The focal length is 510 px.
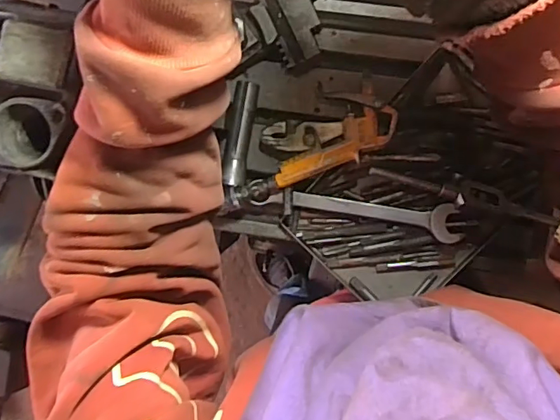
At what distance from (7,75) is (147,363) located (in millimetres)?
181

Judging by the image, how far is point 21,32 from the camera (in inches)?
11.17

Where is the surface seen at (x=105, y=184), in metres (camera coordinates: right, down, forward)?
(-0.098, -0.014, 0.285)

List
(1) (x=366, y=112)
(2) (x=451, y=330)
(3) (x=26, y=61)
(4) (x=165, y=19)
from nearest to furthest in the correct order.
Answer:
1. (4) (x=165, y=19)
2. (3) (x=26, y=61)
3. (2) (x=451, y=330)
4. (1) (x=366, y=112)

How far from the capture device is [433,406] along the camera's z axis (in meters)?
0.24

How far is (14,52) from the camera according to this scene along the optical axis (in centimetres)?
28.2

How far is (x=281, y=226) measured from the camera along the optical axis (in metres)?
0.52

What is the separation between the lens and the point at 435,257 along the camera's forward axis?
0.51m

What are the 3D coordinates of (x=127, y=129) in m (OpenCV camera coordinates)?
(-0.078, -0.041, 0.259)

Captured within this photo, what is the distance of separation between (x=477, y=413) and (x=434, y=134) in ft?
1.11

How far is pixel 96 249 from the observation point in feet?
0.98

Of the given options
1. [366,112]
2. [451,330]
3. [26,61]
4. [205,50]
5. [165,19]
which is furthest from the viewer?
[366,112]

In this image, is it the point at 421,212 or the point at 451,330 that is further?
the point at 421,212

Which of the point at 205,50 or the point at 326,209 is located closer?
the point at 205,50

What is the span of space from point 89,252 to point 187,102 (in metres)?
0.11

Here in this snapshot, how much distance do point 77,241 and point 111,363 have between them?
73 millimetres

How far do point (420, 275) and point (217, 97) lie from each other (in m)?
0.31

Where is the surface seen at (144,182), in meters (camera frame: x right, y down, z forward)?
(-0.077, -0.016, 0.290)

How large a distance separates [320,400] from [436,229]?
25.4 cm

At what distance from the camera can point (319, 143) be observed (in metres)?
0.48

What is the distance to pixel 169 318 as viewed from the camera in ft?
1.05

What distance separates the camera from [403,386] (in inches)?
10.27

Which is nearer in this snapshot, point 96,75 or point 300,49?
point 96,75
